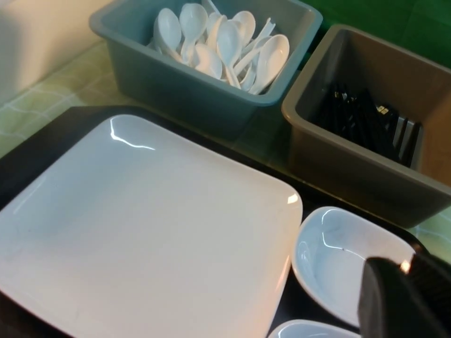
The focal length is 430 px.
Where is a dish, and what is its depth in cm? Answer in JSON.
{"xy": [341, 238], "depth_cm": 42.9}
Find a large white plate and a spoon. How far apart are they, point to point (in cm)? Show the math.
Large white plate: pixel (136, 248), depth: about 37.8 cm
Spoon: pixel (276, 47), depth: about 55.2 cm
Offset in the image plane: about 26.8 cm
Depth offset = 55.2 - 37.8 = 17.4 cm
Distance = sqrt(offset in the image plane^2 + depth offset^2) = sqrt(26.8^2 + 17.4^2) = 32.0 cm
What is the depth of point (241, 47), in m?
0.557
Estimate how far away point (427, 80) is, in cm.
58.1
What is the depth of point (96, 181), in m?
0.415
